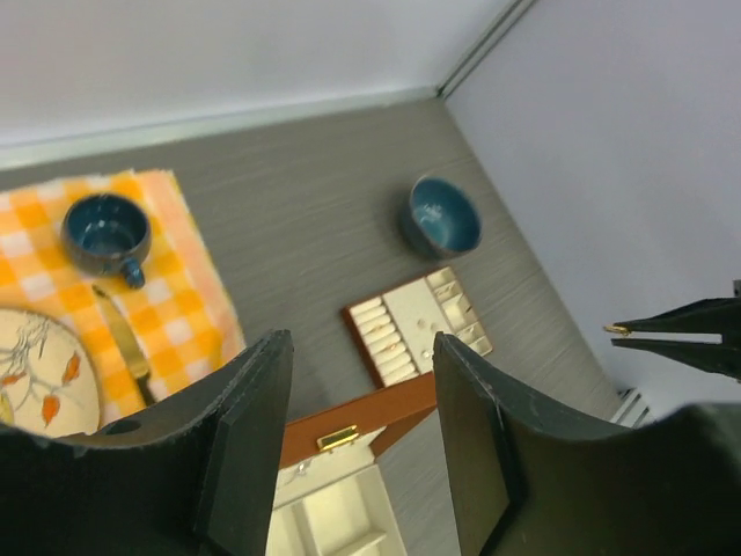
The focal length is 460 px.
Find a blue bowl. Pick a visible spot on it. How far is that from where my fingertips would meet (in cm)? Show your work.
Where the fingertips would meet: at (361, 336), depth: about 14.9 cm
Blue bowl: at (441, 222), depth: about 77.2 cm
Ahead = object depth - fingertip depth = 77.2 - 14.9 = 62.3 cm
Right of the fingertips: about 12.2 cm
Down from the fingertips: about -11.5 cm
Straight-line distance = sqrt(ahead^2 + right^2 + down^2) = sqrt(62.3^2 + 12.2^2 + (-11.5)^2) = 64.5 cm
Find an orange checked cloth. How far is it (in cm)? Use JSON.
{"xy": [181, 317], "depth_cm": 52.3}
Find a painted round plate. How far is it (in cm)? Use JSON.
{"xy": [48, 377], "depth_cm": 43.8}
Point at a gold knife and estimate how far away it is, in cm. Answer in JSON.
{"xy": [134, 359], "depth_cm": 48.6}
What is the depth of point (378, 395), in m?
0.372
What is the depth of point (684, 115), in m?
0.677
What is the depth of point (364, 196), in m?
0.733
